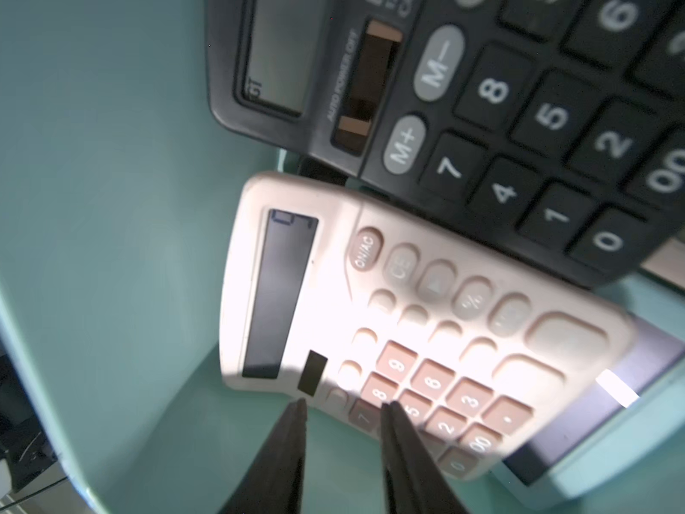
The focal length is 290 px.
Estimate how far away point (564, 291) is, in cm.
9.5
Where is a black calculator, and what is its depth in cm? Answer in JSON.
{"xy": [570, 133], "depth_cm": 7.6}
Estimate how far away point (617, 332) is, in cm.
9.5
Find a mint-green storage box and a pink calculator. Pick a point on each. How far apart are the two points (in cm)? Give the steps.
Mint-green storage box: at (81, 222), depth ≈ 7.7 cm
Pink calculator: at (436, 334), depth ≈ 11.4 cm
Offset across the image ≈ 11.3 cm
Depth offset = 11.4 - 7.7 = 3.7 cm
Total distance = √(offset across the image² + depth offset²) = √(11.3² + 3.7²) = 11.9 cm
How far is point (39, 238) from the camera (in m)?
0.07
